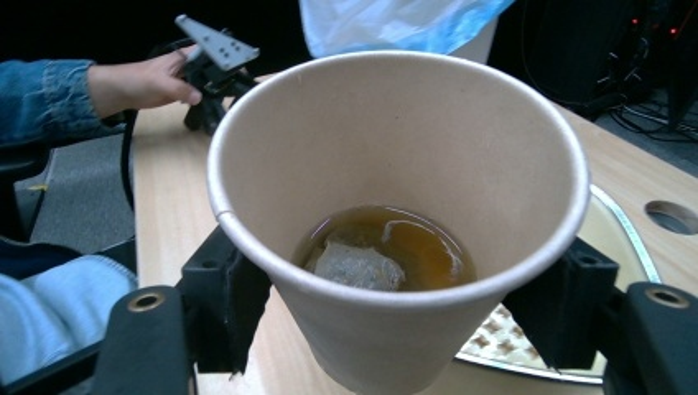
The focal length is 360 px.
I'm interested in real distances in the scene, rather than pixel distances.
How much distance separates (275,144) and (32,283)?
0.45 metres

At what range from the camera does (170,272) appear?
0.34 meters

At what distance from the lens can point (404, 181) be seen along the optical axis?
0.439 feet

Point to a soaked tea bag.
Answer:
(358, 265)

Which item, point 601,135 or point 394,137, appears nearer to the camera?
point 394,137

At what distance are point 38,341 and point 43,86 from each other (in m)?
0.29

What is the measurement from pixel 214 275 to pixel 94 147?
2.01 m

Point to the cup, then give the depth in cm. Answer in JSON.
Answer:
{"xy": [395, 165], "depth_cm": 12.8}

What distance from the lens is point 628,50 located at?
160.9cm

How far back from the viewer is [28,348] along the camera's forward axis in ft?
1.02

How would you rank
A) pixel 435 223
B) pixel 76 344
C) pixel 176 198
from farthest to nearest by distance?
pixel 176 198, pixel 76 344, pixel 435 223

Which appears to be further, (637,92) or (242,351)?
(637,92)

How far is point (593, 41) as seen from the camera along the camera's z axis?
4.831 feet

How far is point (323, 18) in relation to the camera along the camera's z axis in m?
0.34

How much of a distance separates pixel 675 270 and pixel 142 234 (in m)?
0.52

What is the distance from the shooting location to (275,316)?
0.992 feet

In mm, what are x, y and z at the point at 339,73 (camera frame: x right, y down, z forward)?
(-2, -33, 94)

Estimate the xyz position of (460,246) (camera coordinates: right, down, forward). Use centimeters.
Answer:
(3.9, 1.7, 12.5)

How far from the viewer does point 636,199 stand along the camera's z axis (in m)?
0.39
